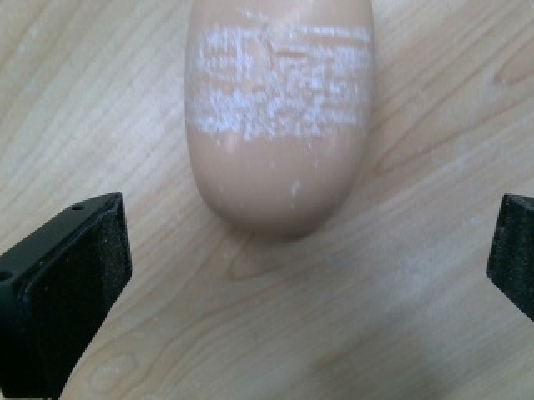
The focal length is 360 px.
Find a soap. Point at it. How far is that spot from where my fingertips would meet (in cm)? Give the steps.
Where the fingertips would meet: pixel (302, 206), depth: about 11.2 cm
Soap: pixel (281, 117), depth: about 10.2 cm
Forward = object depth - fingertip depth = 10.2 - 11.2 = -1.0 cm
Right of the fingertips: about -0.7 cm
Down from the fingertips: about -2.5 cm
Total distance = sqrt(forward^2 + right^2 + down^2) = sqrt((-1.0)^2 + (-0.7)^2 + (-2.5)^2) = 2.8 cm
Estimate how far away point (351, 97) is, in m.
0.10
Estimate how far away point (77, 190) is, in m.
0.14
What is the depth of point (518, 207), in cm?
8.0
